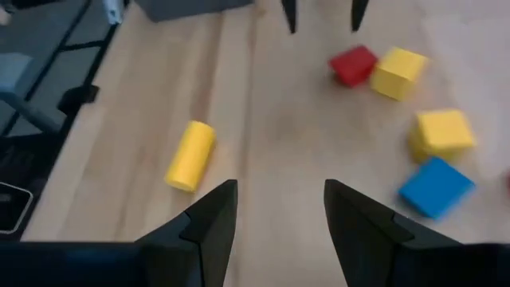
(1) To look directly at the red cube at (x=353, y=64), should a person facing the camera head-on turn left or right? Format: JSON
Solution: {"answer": "left"}
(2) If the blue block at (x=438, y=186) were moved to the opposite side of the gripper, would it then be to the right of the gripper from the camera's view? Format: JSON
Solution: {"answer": "no"}
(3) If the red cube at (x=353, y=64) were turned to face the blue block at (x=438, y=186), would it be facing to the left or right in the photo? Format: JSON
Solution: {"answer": "right"}
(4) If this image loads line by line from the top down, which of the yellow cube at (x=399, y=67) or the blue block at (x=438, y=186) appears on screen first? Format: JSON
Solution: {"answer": "the yellow cube"}
